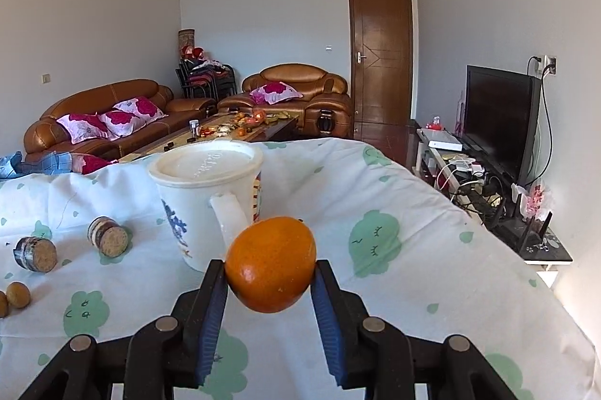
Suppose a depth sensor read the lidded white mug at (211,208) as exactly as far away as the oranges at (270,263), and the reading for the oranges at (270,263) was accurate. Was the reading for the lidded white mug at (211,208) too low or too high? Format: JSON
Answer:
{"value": "too low"}
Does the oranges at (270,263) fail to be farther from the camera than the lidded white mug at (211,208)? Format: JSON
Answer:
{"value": "yes"}
